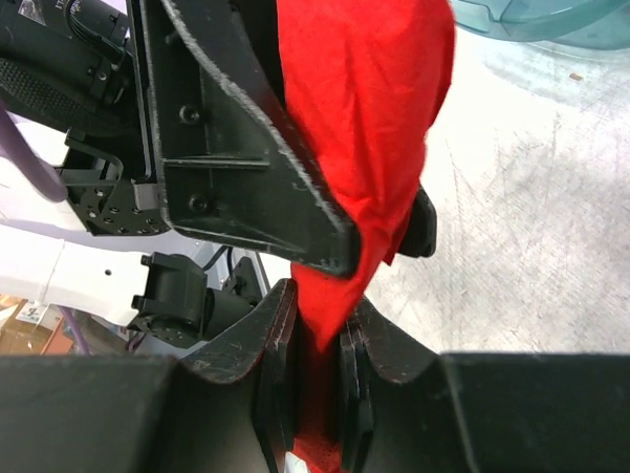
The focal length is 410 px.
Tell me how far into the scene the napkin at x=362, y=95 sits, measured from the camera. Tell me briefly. The napkin at x=362, y=95 sits about 81 mm away.
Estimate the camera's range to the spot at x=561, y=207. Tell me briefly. About 265 mm.
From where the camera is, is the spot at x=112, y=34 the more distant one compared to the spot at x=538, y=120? No
